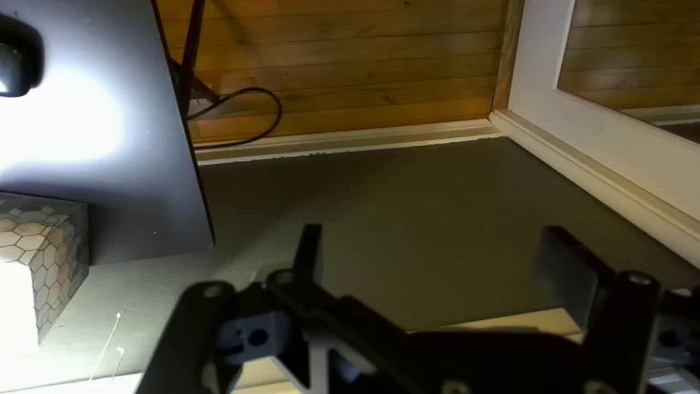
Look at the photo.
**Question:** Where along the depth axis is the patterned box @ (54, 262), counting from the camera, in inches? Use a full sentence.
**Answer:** The patterned box @ (54, 262) is at a depth of 17.1 inches.

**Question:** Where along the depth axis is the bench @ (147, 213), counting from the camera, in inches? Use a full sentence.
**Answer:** The bench @ (147, 213) is at a depth of 20.5 inches.

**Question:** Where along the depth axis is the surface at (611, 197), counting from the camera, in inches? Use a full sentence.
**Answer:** The surface at (611, 197) is at a depth of 33.0 inches.

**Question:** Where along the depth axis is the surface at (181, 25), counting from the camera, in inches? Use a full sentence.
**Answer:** The surface at (181, 25) is at a depth of 40.7 inches.

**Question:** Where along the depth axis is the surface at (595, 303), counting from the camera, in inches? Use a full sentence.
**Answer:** The surface at (595, 303) is at a depth of 4.9 inches.

